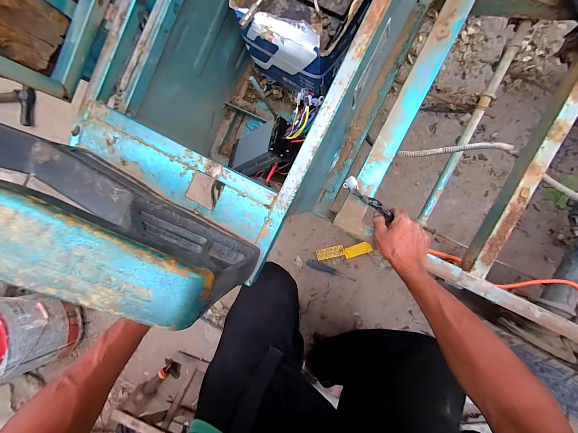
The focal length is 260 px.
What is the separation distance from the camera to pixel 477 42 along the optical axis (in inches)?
30.37

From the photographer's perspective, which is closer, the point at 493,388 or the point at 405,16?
the point at 493,388

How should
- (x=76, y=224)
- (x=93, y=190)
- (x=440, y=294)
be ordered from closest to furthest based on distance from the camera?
(x=76, y=224), (x=93, y=190), (x=440, y=294)

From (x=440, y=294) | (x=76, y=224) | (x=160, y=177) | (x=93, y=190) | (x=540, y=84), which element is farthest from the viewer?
(x=540, y=84)

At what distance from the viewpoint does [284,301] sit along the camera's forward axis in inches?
19.93

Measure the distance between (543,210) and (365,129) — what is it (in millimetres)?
640

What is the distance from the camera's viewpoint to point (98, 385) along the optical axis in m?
0.353

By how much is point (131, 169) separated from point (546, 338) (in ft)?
2.846

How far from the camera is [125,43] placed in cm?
35.1

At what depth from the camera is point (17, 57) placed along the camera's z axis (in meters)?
0.298

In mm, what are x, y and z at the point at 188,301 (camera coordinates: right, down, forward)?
(-70, 59, 179)

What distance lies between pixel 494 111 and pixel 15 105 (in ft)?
6.375

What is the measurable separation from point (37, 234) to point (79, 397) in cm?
30.7

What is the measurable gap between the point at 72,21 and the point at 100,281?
0.367 metres

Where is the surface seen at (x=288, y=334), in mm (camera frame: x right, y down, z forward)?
(0, 234, 506)

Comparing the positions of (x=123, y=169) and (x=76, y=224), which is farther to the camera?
(x=123, y=169)

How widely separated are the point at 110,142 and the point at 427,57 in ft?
1.878

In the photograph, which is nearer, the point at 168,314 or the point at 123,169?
the point at 168,314

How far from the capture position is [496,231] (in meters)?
0.492

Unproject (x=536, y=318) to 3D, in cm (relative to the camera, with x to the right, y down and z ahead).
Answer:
(46.7, 19.3, 48.4)

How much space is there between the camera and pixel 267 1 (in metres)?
0.448

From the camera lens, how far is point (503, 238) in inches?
19.04

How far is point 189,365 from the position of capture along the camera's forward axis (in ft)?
3.318
